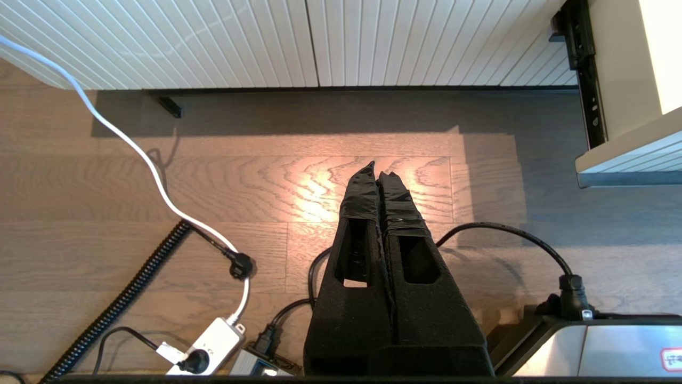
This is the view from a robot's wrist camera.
How far from the camera would you say point 604,205 is? In centimeters, please.
65.4
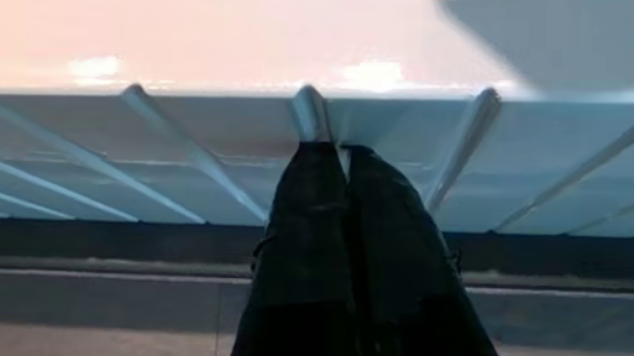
How far from the camera would you say point 92,347 is? In centimeters, please.
51.3
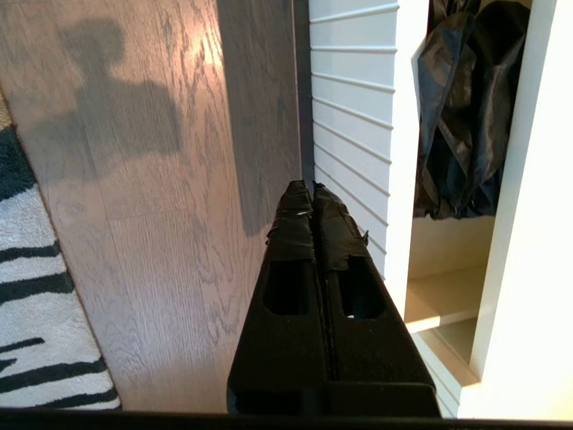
How far from the camera would you say point 151,376 is? In centimeters, please.
77.5
